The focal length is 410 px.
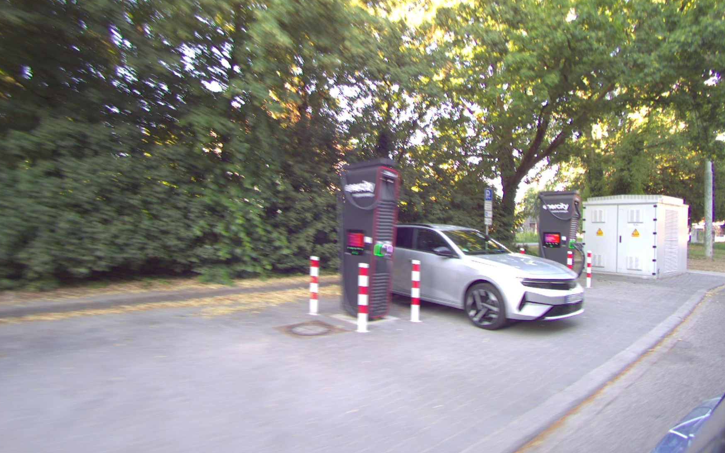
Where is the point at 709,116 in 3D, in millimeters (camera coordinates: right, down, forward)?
(13795, -4211, 16687)

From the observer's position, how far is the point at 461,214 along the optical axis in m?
14.0

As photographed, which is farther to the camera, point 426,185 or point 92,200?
point 426,185

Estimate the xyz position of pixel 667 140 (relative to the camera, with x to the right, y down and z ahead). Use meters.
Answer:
(16.76, -4.53, 23.03)

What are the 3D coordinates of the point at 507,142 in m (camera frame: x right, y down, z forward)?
(6.39, -3.54, 18.25)

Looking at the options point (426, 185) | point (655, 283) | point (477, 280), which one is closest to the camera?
point (477, 280)

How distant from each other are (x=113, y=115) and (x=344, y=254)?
503cm

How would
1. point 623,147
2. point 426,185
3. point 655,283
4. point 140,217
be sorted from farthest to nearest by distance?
1. point 623,147
2. point 426,185
3. point 655,283
4. point 140,217

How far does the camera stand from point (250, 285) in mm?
8185

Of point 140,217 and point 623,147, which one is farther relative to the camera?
point 623,147

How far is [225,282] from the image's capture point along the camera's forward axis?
8.21m

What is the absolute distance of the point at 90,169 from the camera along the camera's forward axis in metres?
6.79

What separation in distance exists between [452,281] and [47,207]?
21.6 ft

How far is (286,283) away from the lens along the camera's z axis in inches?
338

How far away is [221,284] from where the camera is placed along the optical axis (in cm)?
805

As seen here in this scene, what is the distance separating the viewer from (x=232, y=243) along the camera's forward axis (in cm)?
896

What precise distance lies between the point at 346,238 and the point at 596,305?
5039 millimetres

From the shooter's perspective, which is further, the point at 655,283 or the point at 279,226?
the point at 655,283

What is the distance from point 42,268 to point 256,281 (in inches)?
142

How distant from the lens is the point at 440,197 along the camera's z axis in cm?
1361

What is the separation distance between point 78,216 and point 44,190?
0.74m

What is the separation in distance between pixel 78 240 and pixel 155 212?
132cm

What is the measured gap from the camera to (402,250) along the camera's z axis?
7.29 meters
